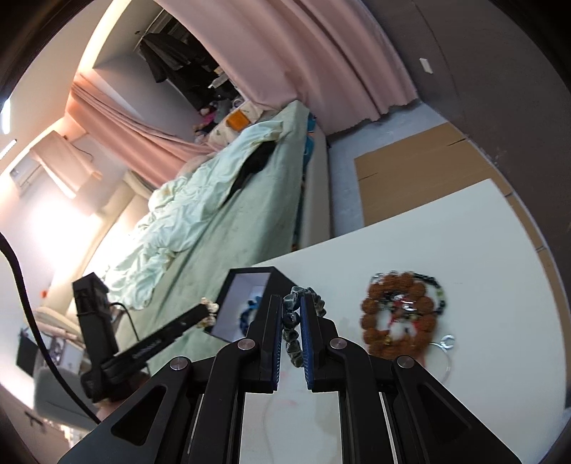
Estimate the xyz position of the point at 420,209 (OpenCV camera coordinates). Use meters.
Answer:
(0.177, -0.049, 0.255)

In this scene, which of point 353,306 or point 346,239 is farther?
point 346,239

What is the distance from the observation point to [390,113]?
129.4cm

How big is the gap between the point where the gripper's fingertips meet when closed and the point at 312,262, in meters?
0.206

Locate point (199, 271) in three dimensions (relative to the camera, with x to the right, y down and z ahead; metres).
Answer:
(-0.249, 0.071, 0.576)

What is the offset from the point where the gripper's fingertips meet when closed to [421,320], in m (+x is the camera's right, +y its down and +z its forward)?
(0.124, 0.033, 0.042)

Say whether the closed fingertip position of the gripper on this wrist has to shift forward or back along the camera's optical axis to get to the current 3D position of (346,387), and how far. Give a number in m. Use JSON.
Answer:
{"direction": "back", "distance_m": 0.073}

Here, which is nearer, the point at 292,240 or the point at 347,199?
the point at 292,240

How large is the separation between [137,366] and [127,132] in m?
2.341

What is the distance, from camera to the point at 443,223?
0.725 ft

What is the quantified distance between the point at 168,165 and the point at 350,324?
7.407ft

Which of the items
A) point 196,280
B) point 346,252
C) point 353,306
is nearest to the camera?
point 353,306

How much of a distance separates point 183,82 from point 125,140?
0.805 meters

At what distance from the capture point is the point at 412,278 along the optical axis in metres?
0.196

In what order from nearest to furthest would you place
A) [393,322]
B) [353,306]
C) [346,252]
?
[393,322] < [353,306] < [346,252]

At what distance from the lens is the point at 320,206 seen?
85.9 cm

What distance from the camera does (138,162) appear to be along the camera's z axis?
178.0cm

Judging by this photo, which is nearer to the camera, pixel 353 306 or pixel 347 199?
pixel 353 306

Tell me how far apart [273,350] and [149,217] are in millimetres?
1590

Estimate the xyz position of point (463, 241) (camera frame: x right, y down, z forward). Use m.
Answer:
(0.197, -0.005, 0.192)

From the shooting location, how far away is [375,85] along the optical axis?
1.086 meters

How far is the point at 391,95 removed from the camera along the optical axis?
111.7cm

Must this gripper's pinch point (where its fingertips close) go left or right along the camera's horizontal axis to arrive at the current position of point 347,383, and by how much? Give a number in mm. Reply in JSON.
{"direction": "right", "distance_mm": 17}

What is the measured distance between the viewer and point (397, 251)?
0.249 meters

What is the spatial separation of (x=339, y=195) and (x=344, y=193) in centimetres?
3.4

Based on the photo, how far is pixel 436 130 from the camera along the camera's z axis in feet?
2.972

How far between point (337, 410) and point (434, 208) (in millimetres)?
268
